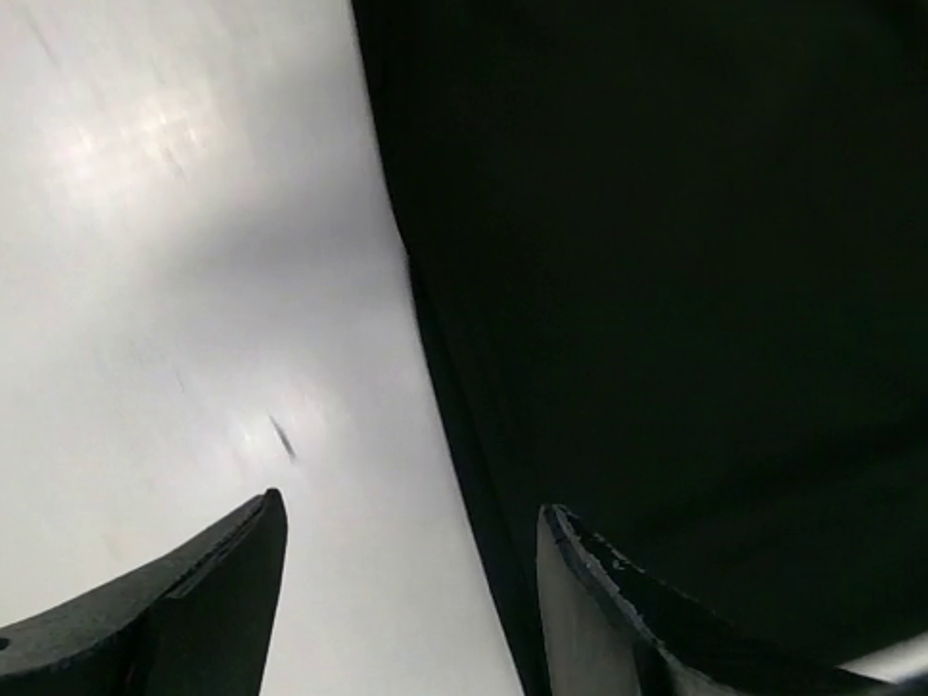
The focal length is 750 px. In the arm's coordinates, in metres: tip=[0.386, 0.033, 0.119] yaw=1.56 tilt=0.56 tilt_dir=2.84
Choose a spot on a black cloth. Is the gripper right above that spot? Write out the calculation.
Black cloth: pixel (725, 213)
Going straight down, the gripper lands at: (369, 372)
Gap right in the image ≈ 0.118 m
Gap up in the image ≈ 0.051 m
Image right, in the arm's axes = (cos(yaw), sin(yaw)) = (cos(1.56), sin(1.56)) = (0.011, 1.000)
Image up, in the arm's axes = (-sin(yaw), cos(yaw)) = (-1.000, 0.011)
Move = gap right · image right + gap up · image up = 0.118 · (0.011, 1.000) + 0.051 · (-1.000, 0.011) = (-0.050, 0.119) m
Target = tip + move = (0.386, 0.033) + (-0.050, 0.119) = (0.336, 0.152) m
Distance to move = √((-0.050)² + 0.119²) = 0.129 m
Lined up (within 0.02 m)? 0.129 ≥ 0.02, so no
